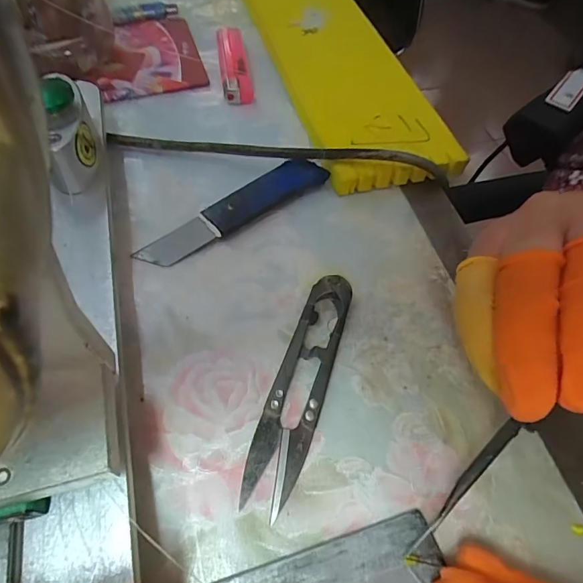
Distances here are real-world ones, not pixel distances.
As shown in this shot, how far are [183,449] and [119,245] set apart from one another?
0.355ft

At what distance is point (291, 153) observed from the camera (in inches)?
9.24

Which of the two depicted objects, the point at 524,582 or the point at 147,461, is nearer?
the point at 524,582

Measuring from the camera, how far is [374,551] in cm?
13.7

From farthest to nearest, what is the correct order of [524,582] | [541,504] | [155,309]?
[155,309]
[541,504]
[524,582]

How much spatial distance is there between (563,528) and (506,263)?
0.323ft

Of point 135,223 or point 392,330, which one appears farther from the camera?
point 135,223

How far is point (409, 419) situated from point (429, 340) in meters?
0.04

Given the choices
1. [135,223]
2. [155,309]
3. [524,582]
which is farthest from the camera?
[135,223]

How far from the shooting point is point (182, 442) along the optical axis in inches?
6.15

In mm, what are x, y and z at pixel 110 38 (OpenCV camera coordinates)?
(-127, -177, 295)

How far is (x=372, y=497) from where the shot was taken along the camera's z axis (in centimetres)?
15.0

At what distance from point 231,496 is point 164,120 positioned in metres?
0.25

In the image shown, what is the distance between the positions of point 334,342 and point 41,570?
4.93 inches

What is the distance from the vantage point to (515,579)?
0.385ft

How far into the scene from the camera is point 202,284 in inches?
7.73

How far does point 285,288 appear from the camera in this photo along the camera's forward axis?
0.20 m

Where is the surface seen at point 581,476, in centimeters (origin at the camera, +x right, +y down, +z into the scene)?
(11.2, 7.2, 15.8)

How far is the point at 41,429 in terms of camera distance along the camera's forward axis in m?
0.12

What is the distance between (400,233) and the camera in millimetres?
223

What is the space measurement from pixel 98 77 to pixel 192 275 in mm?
183

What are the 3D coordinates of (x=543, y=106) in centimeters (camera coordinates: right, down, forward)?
(14.4, -10.5, 24.2)

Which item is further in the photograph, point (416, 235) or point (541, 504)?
point (416, 235)
